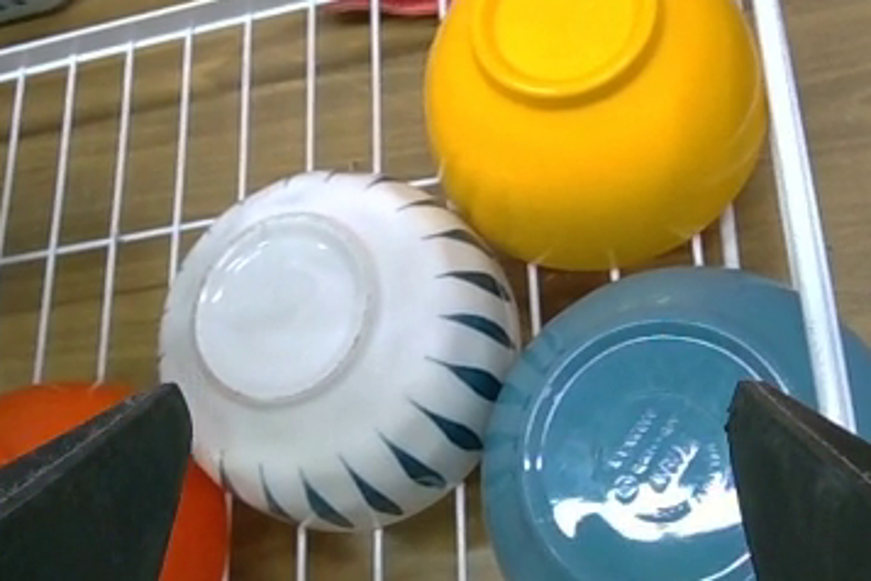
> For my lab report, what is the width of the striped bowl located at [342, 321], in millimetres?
Roughly 101 millimetres.
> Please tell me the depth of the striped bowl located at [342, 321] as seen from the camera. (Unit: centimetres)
Roughly 25.9 centimetres.
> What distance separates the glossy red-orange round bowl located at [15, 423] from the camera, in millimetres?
Roughly 288 millimetres.
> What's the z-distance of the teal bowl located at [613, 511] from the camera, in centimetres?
Roughly 22.8 centimetres.
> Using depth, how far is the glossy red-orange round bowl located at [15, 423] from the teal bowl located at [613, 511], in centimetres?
Roughly 18.4 centimetres.
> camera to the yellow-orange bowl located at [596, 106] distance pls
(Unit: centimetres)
Roughly 25.9 centimetres.
